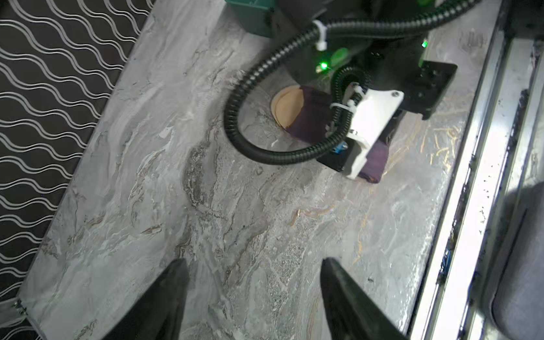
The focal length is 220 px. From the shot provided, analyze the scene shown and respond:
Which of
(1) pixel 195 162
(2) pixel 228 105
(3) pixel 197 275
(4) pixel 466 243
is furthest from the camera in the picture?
(1) pixel 195 162

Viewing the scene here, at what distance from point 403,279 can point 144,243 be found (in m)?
0.43

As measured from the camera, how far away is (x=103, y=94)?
0.53m

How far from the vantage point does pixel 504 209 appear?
0.921 ft

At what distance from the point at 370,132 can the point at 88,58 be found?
0.64m

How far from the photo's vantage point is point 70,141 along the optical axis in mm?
503

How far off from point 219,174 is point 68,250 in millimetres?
403

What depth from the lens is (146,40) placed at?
51.8 cm

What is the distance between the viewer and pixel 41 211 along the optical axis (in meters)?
0.50

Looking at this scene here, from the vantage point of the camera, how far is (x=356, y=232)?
32.1 centimetres

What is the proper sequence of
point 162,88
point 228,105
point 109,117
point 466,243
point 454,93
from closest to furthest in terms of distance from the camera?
1. point 228,105
2. point 466,243
3. point 454,93
4. point 162,88
5. point 109,117

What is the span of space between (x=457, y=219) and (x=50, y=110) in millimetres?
771

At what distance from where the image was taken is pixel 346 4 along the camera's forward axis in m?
0.14

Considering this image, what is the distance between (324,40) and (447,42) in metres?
0.30

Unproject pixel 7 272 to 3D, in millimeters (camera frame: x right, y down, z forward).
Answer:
(-621, 226, 488)

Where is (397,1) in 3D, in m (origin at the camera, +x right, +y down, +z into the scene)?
(0.089, -0.112, 0.153)

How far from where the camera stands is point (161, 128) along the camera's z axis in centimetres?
45.5

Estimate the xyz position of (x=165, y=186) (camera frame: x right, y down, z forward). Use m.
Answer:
(-0.214, 0.030, 0.426)

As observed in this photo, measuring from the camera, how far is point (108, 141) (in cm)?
49.5

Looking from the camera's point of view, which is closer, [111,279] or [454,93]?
[454,93]

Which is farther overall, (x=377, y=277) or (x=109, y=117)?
(x=109, y=117)

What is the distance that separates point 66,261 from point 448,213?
2.326 ft

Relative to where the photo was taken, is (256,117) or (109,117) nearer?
(256,117)
